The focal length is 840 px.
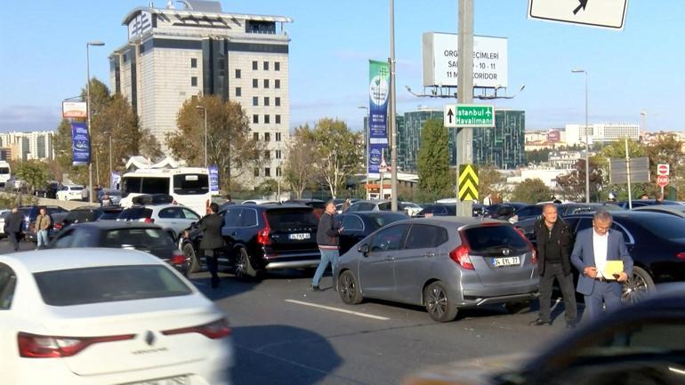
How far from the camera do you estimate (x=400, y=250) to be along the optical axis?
43.8 feet

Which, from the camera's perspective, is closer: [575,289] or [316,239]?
[575,289]

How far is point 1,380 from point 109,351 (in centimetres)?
93

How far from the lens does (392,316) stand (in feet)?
43.6

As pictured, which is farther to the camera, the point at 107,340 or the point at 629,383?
the point at 107,340

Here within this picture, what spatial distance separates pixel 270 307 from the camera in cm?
1462

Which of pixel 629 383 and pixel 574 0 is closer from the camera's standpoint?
pixel 629 383

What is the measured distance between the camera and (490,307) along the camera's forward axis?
14133 mm

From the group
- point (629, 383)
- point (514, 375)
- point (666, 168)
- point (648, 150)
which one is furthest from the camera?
point (648, 150)

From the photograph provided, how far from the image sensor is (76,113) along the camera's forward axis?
58938mm

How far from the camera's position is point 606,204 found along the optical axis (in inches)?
1091

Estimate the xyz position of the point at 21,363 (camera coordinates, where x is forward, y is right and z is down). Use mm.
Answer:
(6227, -2383, 1269)

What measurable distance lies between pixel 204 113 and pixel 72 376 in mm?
72562

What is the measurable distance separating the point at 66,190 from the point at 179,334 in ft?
250

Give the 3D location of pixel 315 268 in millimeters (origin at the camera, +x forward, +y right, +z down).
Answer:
(19891, -644, 1816)

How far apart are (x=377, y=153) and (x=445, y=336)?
23.0 meters

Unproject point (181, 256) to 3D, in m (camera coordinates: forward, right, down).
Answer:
(14.86, -2.85, 1.14)

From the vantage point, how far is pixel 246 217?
1878 cm

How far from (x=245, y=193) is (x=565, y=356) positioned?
248ft

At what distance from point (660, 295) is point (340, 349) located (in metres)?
7.25

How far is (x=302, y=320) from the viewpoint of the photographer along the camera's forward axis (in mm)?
12984

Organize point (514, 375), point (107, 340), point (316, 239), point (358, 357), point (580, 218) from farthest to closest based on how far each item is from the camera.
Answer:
1. point (316, 239)
2. point (580, 218)
3. point (358, 357)
4. point (107, 340)
5. point (514, 375)

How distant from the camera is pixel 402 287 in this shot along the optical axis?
518 inches
